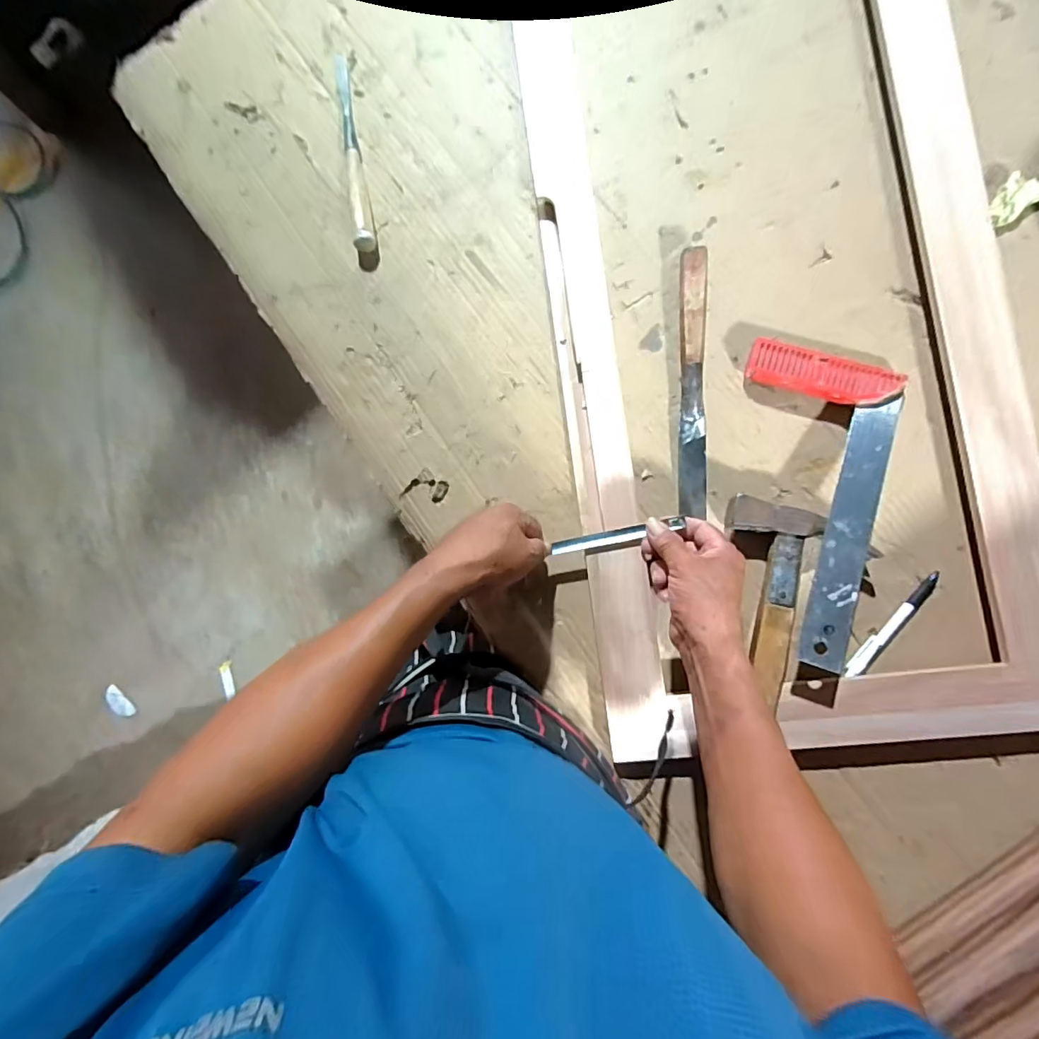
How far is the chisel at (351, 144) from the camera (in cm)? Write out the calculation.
Opposite edges: (345, 57), (367, 257)
Actual span across the line of sight ≈ 23.6 cm
Apparent span = sqrt((367 - 345)^2 + (257 - 57)^2) = 201 px
Focal length ≈ 500 px
Depth = focal length * actual span / apparent span = 500 * 23.6 / 201 = 58.7 cm
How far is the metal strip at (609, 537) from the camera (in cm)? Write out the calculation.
Opposite edges: (549, 554), (686, 523)
Actual span across the line of sight ≈ 14.2 cm
Apparent span = sqrt((686 - 549)^2 + (554 - 523)^2) = 140 px
Depth = focal length * actual span / apparent span = 500 * 14.2 / 140 = 50.7 cm
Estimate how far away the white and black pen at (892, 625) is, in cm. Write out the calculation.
Opposite edges: (938, 572), (846, 678)
Actual span across the line of sight ≈ 13.8 cm
Apparent span = sqrt((938 - 846)^2 + (678 - 572)^2) = 140 px
Depth = focal length * actual span / apparent span = 500 * 13.8 / 140 = 49.3 cm
